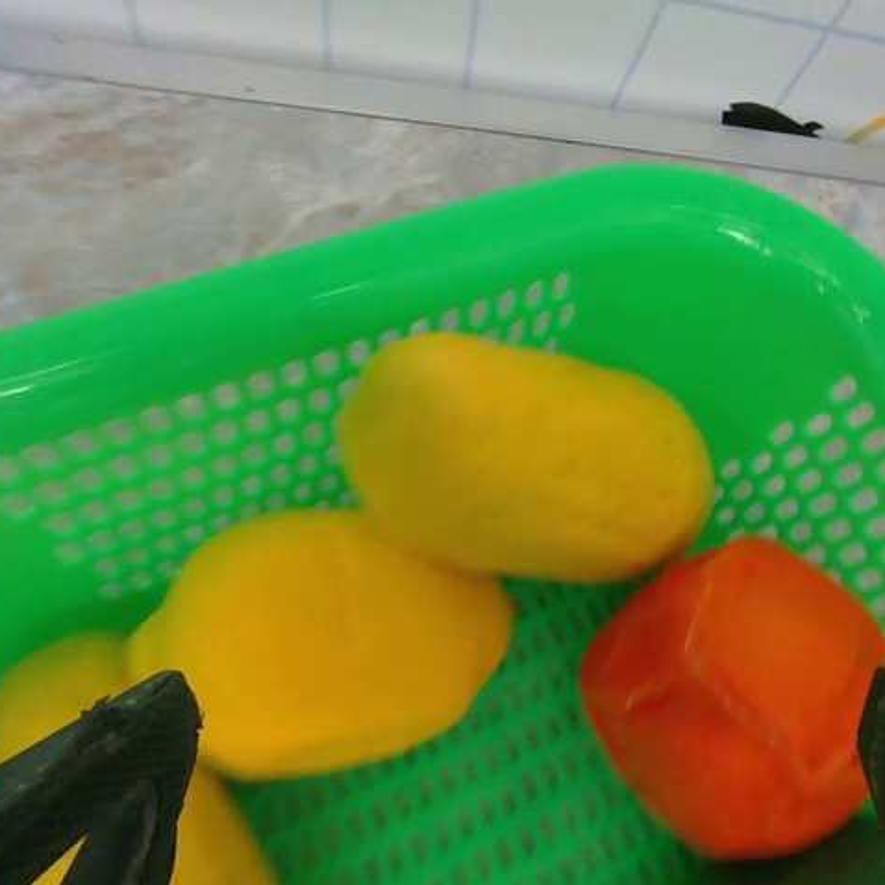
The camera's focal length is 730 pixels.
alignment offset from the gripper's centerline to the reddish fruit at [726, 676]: right 4.3 cm; down 4.0 cm
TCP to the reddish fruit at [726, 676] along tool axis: 4.9 cm
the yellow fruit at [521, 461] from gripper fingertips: 6.0 cm
